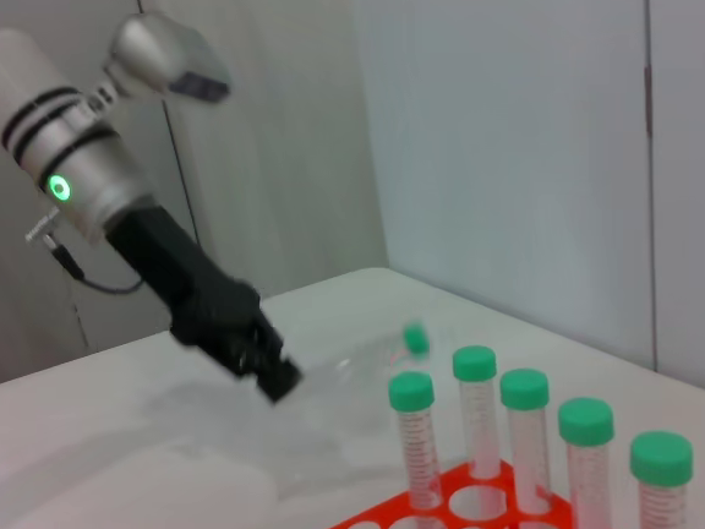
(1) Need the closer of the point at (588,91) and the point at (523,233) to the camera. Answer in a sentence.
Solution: Of the point at (588,91) and the point at (523,233), nearest the camera position is the point at (588,91).
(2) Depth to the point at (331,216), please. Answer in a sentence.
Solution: Judging by eye, the point at (331,216) is 129.4 centimeters from the camera.
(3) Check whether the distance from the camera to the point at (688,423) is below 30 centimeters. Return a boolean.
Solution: false
